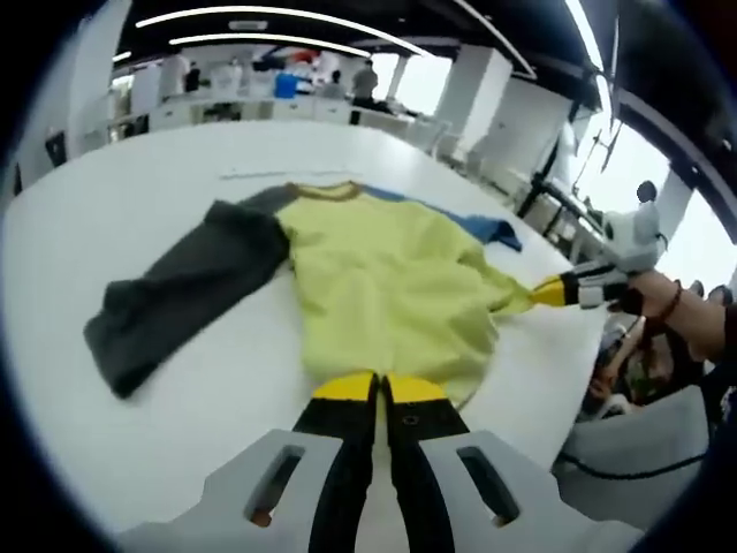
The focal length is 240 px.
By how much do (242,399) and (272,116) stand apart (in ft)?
7.67

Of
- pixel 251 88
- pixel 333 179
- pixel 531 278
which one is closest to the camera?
pixel 531 278

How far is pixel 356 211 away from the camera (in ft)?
1.14

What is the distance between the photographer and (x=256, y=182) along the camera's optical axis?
1.173ft

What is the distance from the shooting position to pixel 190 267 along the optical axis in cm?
19.0

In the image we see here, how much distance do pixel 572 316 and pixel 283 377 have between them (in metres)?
0.45

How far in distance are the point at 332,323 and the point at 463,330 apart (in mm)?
84

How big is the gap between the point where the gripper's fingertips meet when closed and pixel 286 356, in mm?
81

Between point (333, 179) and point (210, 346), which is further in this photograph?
point (333, 179)

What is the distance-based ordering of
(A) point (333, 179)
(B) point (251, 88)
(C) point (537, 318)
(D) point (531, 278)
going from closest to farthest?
1. (C) point (537, 318)
2. (D) point (531, 278)
3. (A) point (333, 179)
4. (B) point (251, 88)

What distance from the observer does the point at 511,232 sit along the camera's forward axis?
0.46 meters

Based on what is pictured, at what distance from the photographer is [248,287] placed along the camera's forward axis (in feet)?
0.67

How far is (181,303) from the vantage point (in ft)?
0.53

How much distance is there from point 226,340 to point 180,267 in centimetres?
9.9

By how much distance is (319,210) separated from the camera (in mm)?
324

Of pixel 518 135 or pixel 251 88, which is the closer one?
pixel 251 88

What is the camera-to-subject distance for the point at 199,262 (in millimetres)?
199

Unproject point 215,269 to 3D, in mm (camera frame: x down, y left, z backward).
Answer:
(-2, 158, -201)

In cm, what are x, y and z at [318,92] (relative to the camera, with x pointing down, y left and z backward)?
(-320.9, 106.7, -346.0)

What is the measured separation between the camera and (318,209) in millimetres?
326

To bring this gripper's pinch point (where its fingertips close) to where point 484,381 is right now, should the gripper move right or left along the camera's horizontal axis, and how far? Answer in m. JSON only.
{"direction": "right", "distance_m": 0.102}

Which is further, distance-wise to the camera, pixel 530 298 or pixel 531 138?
pixel 531 138

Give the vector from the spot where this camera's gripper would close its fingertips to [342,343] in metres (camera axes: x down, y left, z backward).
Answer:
(-0.009, 0.017, -0.008)

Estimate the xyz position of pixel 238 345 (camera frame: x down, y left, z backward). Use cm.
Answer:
(5.8, 10.8, -16.2)

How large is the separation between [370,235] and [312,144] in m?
0.47

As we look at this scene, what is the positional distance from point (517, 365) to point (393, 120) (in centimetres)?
315.8

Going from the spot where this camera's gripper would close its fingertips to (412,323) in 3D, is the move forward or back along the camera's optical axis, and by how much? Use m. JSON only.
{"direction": "forward", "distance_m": 0.023}
